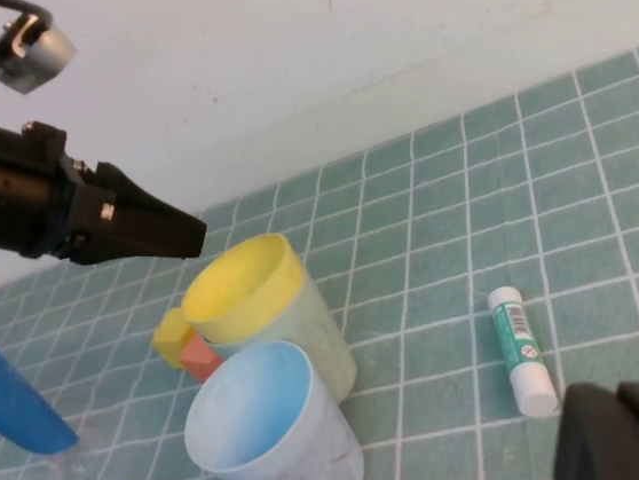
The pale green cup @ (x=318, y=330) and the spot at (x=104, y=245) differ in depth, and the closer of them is the spot at (x=104, y=245).
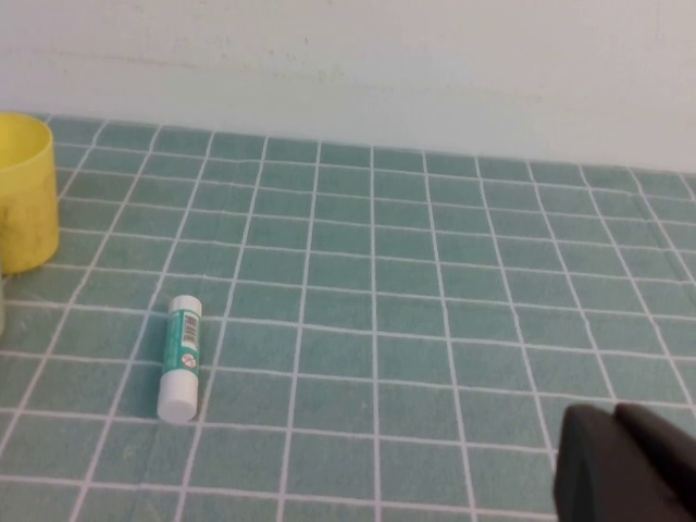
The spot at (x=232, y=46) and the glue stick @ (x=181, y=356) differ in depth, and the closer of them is the glue stick @ (x=181, y=356).
